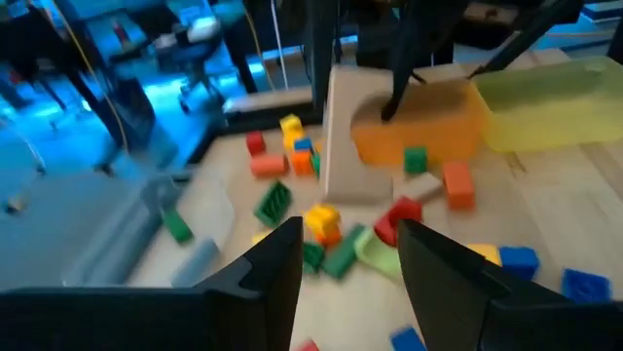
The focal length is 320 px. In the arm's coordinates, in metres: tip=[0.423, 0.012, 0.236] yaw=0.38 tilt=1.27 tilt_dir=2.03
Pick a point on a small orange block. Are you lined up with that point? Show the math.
Small orange block: at (302, 156)
Spot straight below the gripper: below the image
Error right in the image ~ -0.079 m
Error up in the image ~ 0.353 m
Image right, in the arm's axes = (cos(yaw), sin(yaw)) = (cos(0.38), sin(0.38)) = (0.929, 0.371)
Image up, in the arm's axes = (-sin(yaw), cos(yaw)) = (-0.371, 0.929)
Move = error right * image right + error up * image up = -0.079 * (0.929, 0.371) + 0.353 * (-0.371, 0.929) = (-0.204, 0.299) m
Target = tip + move = (0.423, 0.012) + (-0.204, 0.299) = (0.219, 0.311) m
Distance to move = sqrt((-0.204)**2 + 0.299**2) = 0.362 m
Lined up (within 0.02 m)? 0.362 >= 0.02, so no
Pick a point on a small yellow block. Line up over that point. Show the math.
Small yellow block: at (321, 218)
Spot straight below the gripper: below the image
Error right in the image ~ -0.048 m
Error up in the image ~ 0.200 m
Image right, in the arm's axes = (cos(yaw), sin(yaw)) = (cos(0.38), sin(0.38)) = (0.929, 0.371)
Image up, in the arm's axes = (-sin(yaw), cos(yaw)) = (-0.371, 0.929)
Move = error right * image right + error up * image up = -0.048 * (0.929, 0.371) + 0.200 * (-0.371, 0.929) = (-0.119, 0.168) m
Target = tip + move = (0.423, 0.012) + (-0.119, 0.168) = (0.304, 0.180) m
Distance to move = sqrt((-0.119)**2 + 0.168**2) = 0.206 m
Lined up before the move (within 0.02 m)? 0.206 >= 0.02, so no
